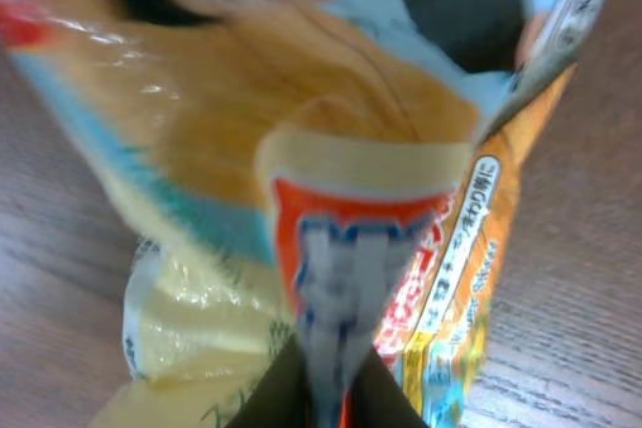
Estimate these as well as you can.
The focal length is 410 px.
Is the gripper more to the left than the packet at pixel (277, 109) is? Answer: no
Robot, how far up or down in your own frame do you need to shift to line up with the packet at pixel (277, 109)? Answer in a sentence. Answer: Go 1.8 inches up.
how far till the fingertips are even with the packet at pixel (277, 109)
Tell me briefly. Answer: 2.2 inches.
